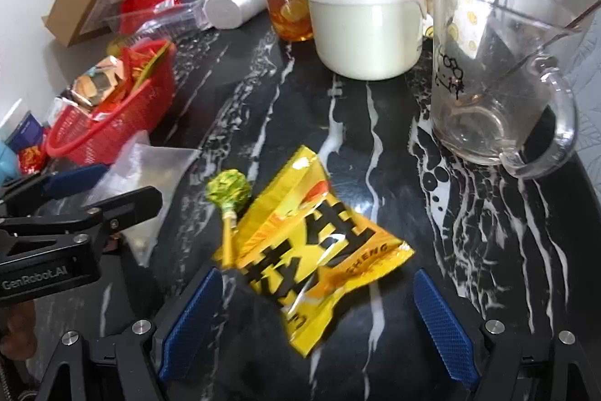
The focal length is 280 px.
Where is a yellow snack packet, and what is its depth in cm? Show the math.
Location: (302, 246)
Endpoints: (262, 294), (348, 208)
Size in pixels = sqrt((348 - 262)^2 + (294 - 208)^2) = 122 px
Physical size: about 5.5 cm
Distance from the camera = focal length * physical size / size in pixels = 280 * 5.5 / 122 = 12.6 cm
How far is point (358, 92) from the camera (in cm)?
22.3
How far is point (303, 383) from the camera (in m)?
0.113
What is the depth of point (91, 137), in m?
0.169
